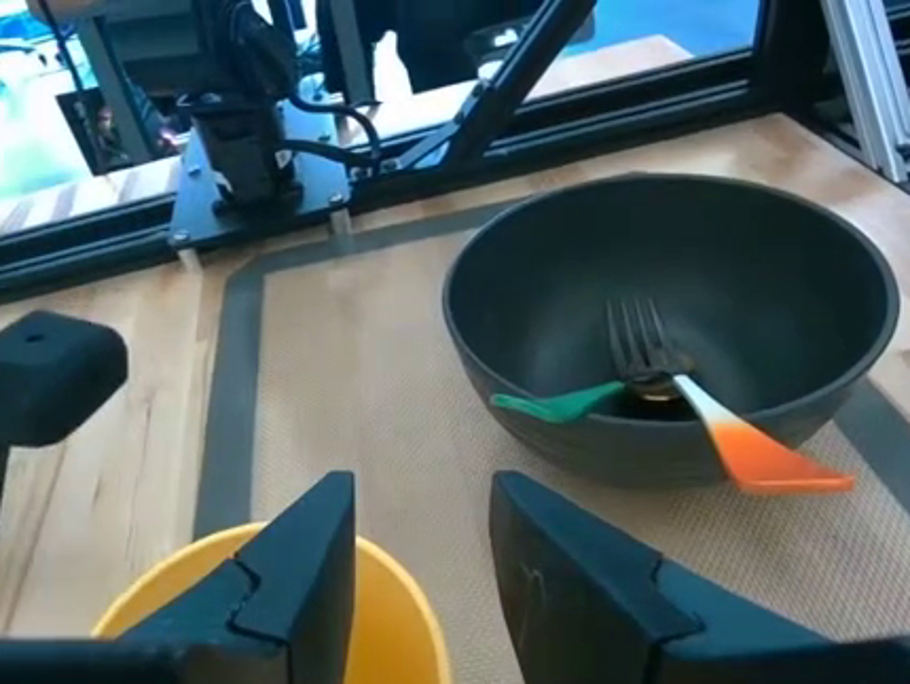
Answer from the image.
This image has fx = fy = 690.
* **required lateral move for the green-handled spoon at [559, 409]:** right
* **required lateral move for the dark bowl at [762, 274]:** right
* **distance camera to the green-handled spoon at [559, 409]:** 21 cm
